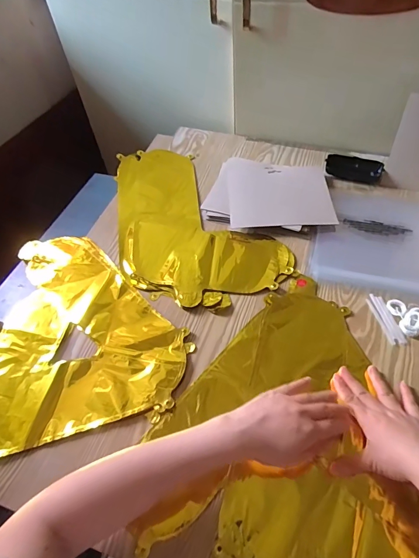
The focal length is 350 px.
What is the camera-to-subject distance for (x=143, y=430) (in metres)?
0.46

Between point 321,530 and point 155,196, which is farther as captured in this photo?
point 155,196

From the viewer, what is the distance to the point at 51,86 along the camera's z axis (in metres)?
1.11

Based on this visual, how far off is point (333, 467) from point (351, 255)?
34.3 cm

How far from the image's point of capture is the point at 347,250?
61.9cm

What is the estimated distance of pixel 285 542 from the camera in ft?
1.24

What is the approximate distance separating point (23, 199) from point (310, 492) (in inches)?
38.91

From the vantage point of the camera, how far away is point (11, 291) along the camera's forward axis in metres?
0.64

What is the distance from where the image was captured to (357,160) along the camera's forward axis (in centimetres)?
73.2

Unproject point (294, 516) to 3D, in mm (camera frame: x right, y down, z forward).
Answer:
(93, 262, 391)

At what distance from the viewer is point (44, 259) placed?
657mm

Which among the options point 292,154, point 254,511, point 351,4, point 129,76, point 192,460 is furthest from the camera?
point 129,76

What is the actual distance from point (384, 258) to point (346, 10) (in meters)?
0.44

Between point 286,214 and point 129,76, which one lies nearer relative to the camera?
point 286,214

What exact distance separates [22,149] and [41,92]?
22.2 centimetres

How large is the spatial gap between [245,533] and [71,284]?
44.1 centimetres

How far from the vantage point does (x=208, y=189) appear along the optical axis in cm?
74.5

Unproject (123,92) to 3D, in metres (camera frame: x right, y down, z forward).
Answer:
(-0.272, -0.588, 1.117)

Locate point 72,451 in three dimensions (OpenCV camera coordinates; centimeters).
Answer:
(-17.4, 22.0, 45.1)

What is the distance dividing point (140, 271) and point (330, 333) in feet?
1.07

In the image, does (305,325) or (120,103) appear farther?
(120,103)

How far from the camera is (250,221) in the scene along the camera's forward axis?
2.175 feet

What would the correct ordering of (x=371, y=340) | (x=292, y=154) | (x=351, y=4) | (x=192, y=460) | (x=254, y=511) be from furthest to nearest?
1. (x=292, y=154)
2. (x=351, y=4)
3. (x=371, y=340)
4. (x=254, y=511)
5. (x=192, y=460)
